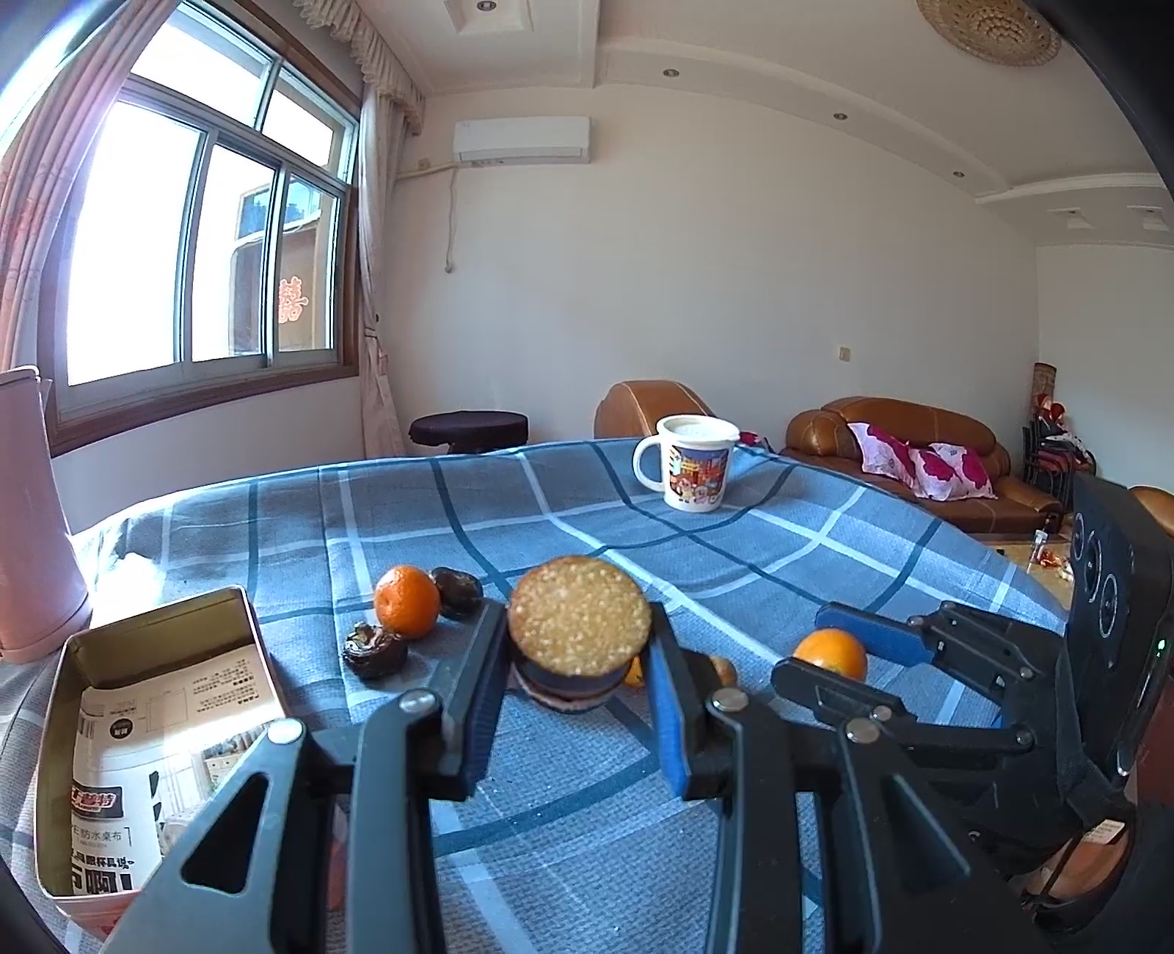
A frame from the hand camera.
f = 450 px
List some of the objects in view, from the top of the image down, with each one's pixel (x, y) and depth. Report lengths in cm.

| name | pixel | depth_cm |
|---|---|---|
| white air conditioner | [536, 139] | 194.2 |
| brown leather sofa | [634, 408] | 152.0 |
| black round stool | [465, 431] | 205.8 |
| white printed mug | [695, 449] | 48.1 |
| pink floral pillow | [883, 454] | 195.4 |
| pink floral pillow | [938, 481] | 185.8 |
| dark dried date | [461, 594] | 29.4 |

